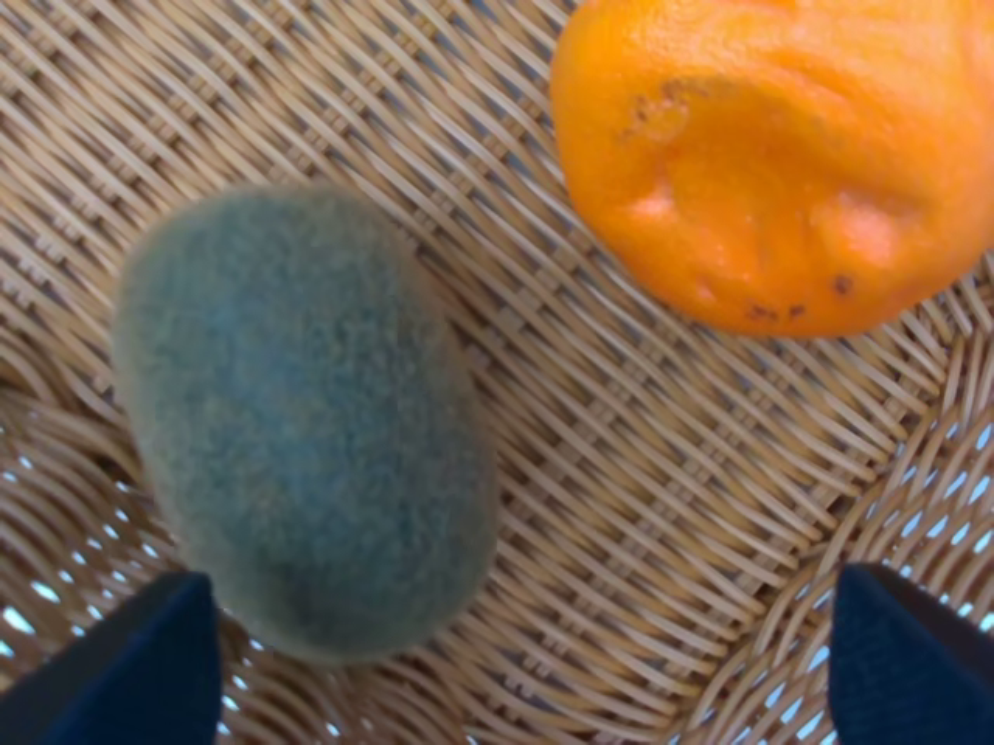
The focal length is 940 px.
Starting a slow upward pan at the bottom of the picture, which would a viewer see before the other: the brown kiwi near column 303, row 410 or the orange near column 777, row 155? The brown kiwi
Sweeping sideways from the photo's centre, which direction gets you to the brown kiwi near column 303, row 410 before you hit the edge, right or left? Left
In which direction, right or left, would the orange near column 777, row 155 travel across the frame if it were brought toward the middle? Left
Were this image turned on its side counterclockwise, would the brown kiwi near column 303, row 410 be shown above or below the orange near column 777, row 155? Below
